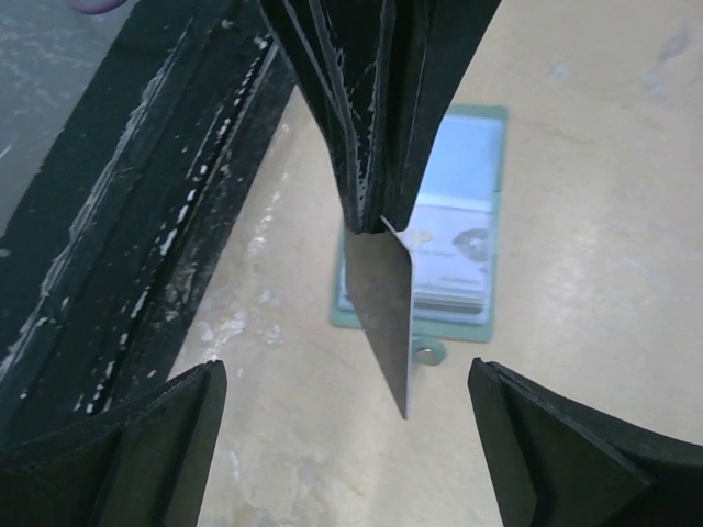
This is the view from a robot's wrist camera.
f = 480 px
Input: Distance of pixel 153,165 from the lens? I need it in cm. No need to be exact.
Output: 34 centimetres.
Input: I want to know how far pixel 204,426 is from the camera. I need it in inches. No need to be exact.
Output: 5 inches.
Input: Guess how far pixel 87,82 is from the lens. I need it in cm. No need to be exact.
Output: 36 centimetres.
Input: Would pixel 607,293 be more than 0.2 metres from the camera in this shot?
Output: Yes.
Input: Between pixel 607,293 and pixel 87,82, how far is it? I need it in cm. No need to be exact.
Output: 40 centimetres.
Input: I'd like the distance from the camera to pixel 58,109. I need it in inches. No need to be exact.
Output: 14 inches.
